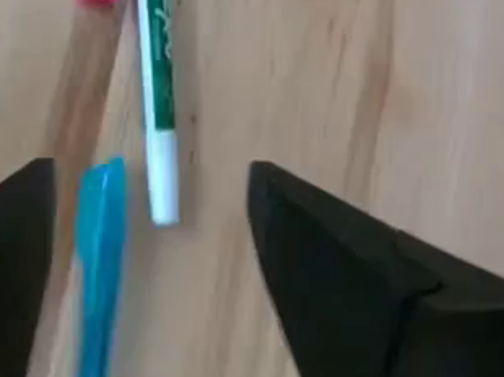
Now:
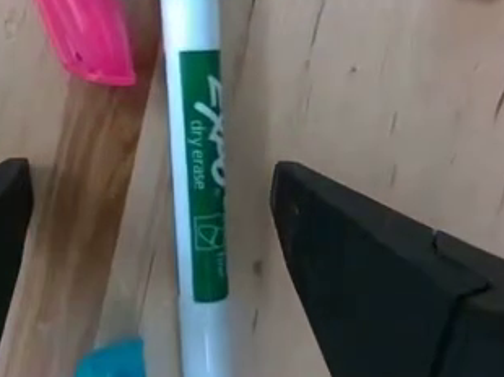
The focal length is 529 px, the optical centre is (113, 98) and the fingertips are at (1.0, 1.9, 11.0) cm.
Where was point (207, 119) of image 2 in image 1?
[161, 19]
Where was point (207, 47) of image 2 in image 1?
out of view
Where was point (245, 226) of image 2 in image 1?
[185, 93]
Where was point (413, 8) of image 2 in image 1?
out of view
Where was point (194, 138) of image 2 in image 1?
[154, 30]
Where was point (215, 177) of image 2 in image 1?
[166, 54]
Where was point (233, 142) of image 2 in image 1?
[176, 43]
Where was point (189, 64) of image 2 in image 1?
out of view
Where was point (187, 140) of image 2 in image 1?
[150, 31]
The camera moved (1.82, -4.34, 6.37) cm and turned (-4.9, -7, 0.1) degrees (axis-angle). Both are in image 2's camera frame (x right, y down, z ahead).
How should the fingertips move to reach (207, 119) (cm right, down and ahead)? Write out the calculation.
Match in image 1: (161, 19)
Lens distortion: small
Without the rotation = (161, 19) rotated by (4.9, 7, -0.1) degrees = (228, -30)
Parallax in y = -30 - 119 = -149 px
Pixels from centre = -30 - 98 = -128 px
Depth = (focal length · move down - pixels from centre · move ahead) / parallax = (529 · (-4.34) - (-128) · 6.37) / (-149) = (-2295.86 - (-815.36)) / (-149) = -1480.5 / (-149) = 9.9 cm
Right of the camera = (x - centre x) · depth / focal length = (207 - 113) · 9.9 / 529 = 1.8 cm
Down from the camera = (y - centre y) · depth / focal length = (119 - 98) · 9.9 / 529 = 0.4 cm
From the fingertips = (right, down, depth) - fingertips = (1.8, 0.4, 9.9) - (1.0, 1.9, 11.0) = (0.8, -1.5, -1.1) cm
Would closing now pinch that exact spot? maybe
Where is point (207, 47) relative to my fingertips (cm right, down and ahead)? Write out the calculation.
Match in image 1: out of view, so can't triangulate
Estimated depth ≈ 9.9 cm
Right of the camera = (x - centre x) · depth / focal length = (207 - 113) · 9.9 / 529 = 1.8 cm
Down from the camera = (y - centre y) · depth / focal length = (47 - 98) · 9.9 / 529 = -1.0 cm
From the fingertips = (right, down, depth) - fingertips = (1.8, -1.0, 9.9) - (1.0, 1.9, 11.0) = (0.8, -2.9, -1.1) cm
Would closing now pinch that exact spot? no
